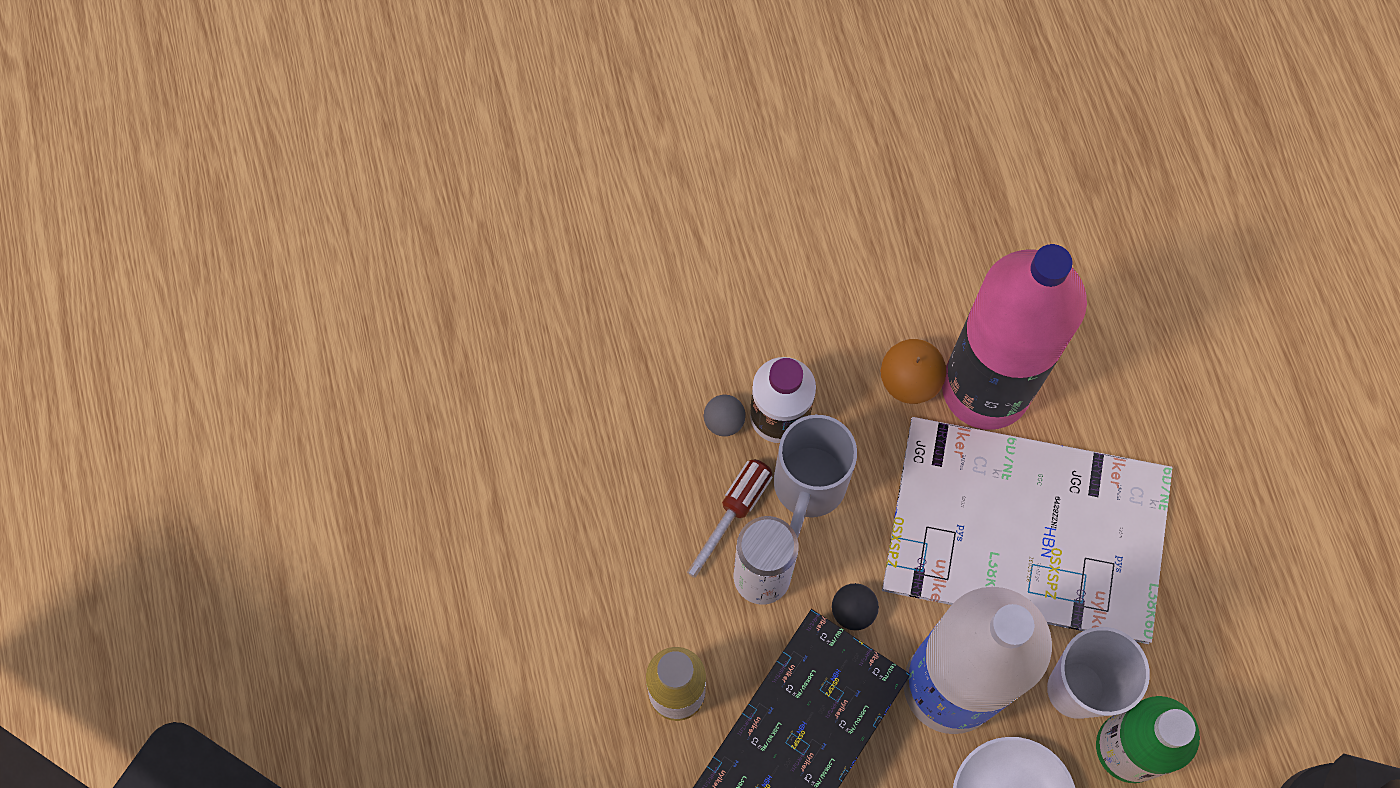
(1) Of the bottle near (977, 660) and the spot at (376, 637), which has the smaller depth?
Solution: bottle near (977, 660)
(2) Distance, the can near (765, 559) to the ball near (724, 415) (m)?
Solution: 0.19
(3) Less than 0.6 meters from the camera: is that where the ball near (724, 415) is? Write 1 for yes and 0 for no.
Solution: 0
(4) Estimate depth: the spot at (1139, 591). I need it in m.
Solution: 1.52
(5) Looking at this photo, what's the depth of the can near (765, 559) (m)?
Solution: 1.41
(6) I'd like the distance from the camera to the spot at (218, 404). I need it in m.
Solution: 1.59
(7) How far back from the lens is the spot at (1019, 517) (m)?
Solution: 1.55
(8) Find the distance between the spot at (917, 379) and the camera. I need it in m.
Solution: 1.54
